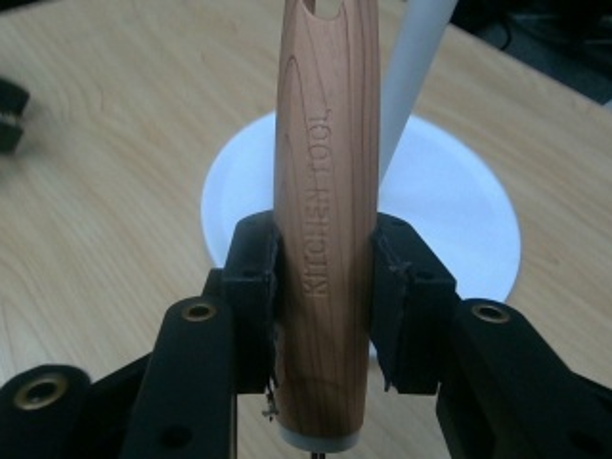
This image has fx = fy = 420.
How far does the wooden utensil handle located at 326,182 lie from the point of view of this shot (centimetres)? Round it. It's roughly 9 cm from the lens.
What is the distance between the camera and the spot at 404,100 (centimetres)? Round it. Maybe 21 cm.
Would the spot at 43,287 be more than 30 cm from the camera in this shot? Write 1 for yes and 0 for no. 0
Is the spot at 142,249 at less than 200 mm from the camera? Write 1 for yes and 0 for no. 0
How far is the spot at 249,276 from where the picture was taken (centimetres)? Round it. Estimated at 7 cm.
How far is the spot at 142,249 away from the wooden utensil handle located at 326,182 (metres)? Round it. Best guess: 0.20 m.
